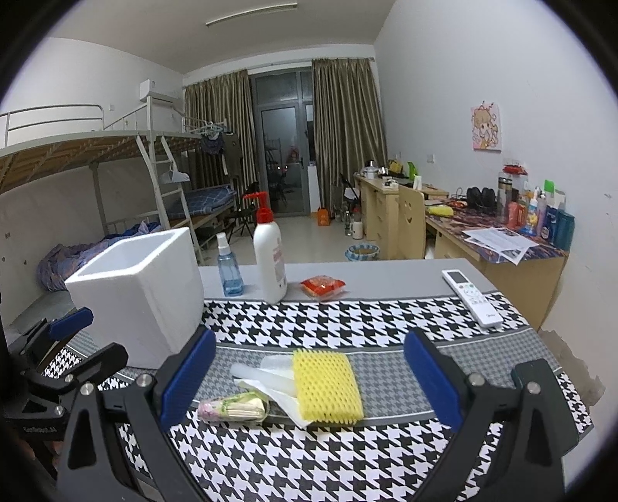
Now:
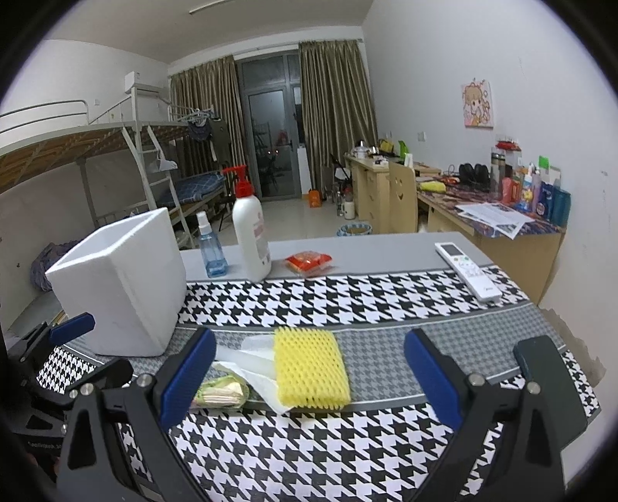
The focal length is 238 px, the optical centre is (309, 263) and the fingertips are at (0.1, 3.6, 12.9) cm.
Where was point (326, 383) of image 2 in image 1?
[342, 400]
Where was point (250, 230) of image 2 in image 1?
[269, 255]
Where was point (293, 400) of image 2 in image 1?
[313, 415]
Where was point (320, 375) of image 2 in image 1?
[337, 393]
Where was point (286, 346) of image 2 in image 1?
[305, 367]
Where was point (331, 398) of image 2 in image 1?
[346, 414]
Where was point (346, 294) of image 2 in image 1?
[358, 319]
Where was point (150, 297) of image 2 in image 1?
[173, 315]
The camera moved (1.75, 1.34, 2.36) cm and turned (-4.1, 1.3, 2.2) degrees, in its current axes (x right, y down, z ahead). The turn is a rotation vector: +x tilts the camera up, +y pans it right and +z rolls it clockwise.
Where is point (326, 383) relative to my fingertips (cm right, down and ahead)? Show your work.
Match in image 1: (342, 400)
Lens distortion: too large to triangulate
Depth: about 19.1 cm
Right of the camera: about 1.5 cm
Down from the camera: about 10.6 cm
From the fingertips = (right, down, depth) - fingertips = (1.5, 10.6, 19.1) - (0.1, 3.6, 12.9) = (1.4, 7.0, 6.2) cm
Between the fingers? no
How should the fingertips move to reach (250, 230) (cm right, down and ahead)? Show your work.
Match in image 1: (269, 255)
Lens distortion: too large to triangulate
Depth: about 36.5 cm
Right of the camera: about -9.4 cm
Down from the camera: about -5.2 cm
From the fingertips = (right, down, depth) - fingertips = (-9.4, -5.2, 36.5) - (0.1, 3.6, 12.9) = (-9.5, -8.8, 23.6) cm
Between the fingers? no
